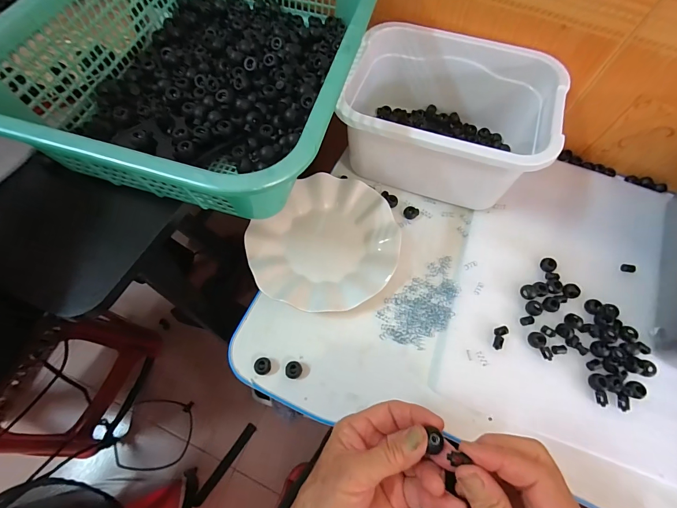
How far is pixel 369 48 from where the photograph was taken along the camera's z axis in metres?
0.42

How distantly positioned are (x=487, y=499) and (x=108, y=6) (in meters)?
0.57

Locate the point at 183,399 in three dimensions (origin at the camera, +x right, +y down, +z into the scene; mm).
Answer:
(-415, 392, 900)

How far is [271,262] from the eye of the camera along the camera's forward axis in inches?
15.99

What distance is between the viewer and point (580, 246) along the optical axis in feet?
1.43

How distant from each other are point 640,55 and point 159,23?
1.894 feet

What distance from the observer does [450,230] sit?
0.45m

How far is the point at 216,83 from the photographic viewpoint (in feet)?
1.14

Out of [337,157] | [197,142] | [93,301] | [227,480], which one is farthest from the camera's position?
[227,480]

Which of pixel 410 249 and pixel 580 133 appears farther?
pixel 580 133

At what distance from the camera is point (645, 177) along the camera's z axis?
496 millimetres

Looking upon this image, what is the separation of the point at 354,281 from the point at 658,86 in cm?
43.2

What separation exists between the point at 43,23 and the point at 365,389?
0.47 m

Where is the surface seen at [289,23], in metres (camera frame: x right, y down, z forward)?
(-0.066, -0.309, 0.450)

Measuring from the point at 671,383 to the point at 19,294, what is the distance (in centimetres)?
75.7

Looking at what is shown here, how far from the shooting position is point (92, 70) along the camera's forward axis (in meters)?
0.36

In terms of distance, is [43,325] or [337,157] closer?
[337,157]

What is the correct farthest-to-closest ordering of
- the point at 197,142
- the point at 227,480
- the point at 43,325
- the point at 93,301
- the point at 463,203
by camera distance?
the point at 227,480 > the point at 43,325 > the point at 463,203 > the point at 197,142 > the point at 93,301

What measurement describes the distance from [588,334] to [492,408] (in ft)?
0.47

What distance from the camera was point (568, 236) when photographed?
17.37 inches

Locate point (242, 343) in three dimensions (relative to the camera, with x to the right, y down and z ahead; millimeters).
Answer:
(-107, 99, 372)

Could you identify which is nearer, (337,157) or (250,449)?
(337,157)

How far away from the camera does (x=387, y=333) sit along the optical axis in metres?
0.38
